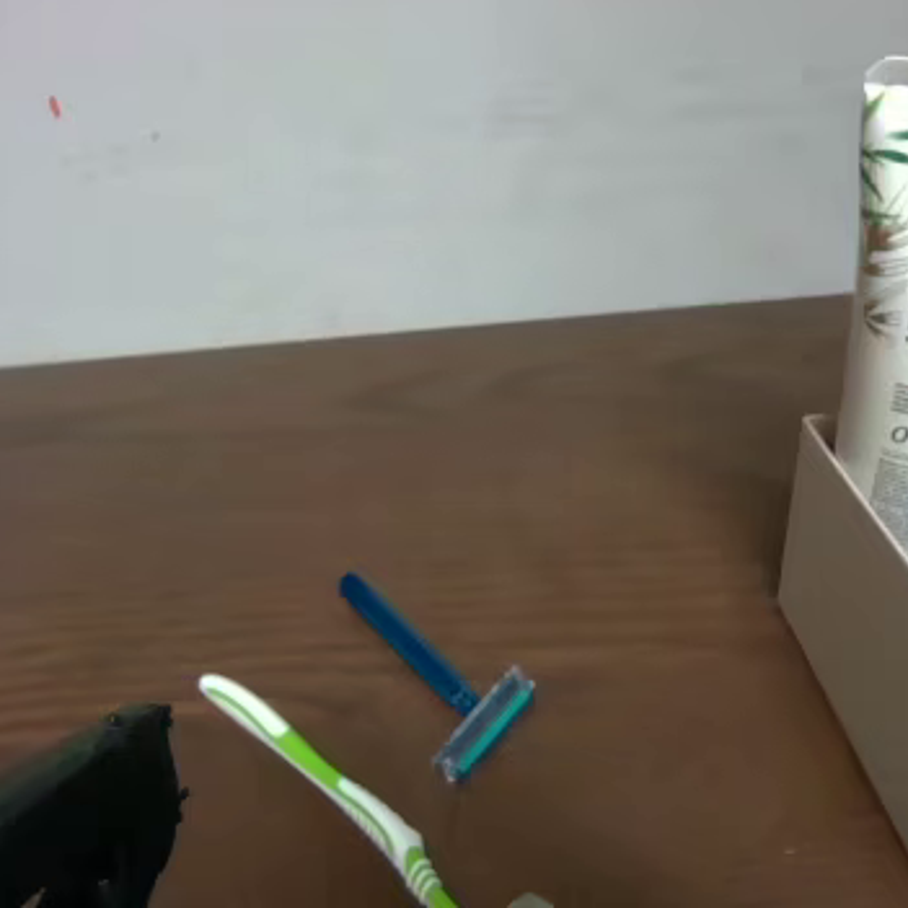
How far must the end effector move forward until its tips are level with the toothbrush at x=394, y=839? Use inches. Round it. Around 4 inches
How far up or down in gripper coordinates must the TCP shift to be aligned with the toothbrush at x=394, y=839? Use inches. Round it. Down 6 inches
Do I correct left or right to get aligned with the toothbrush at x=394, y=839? Left
